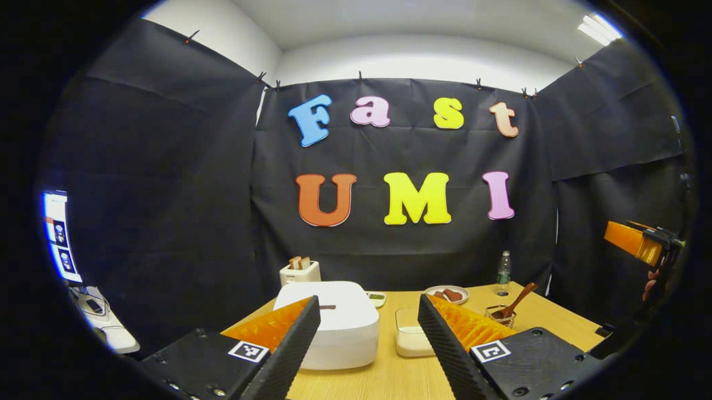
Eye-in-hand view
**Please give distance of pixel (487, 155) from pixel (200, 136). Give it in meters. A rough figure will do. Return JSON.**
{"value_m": 1.42}

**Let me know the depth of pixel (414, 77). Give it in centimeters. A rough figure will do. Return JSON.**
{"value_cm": 113}

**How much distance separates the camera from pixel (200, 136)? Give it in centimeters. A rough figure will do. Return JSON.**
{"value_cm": 75}

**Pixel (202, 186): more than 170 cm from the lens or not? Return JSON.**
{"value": false}

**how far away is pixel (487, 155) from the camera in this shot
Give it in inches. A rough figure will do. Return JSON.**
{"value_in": 38}

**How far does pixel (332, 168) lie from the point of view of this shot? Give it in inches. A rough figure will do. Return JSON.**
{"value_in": 42}

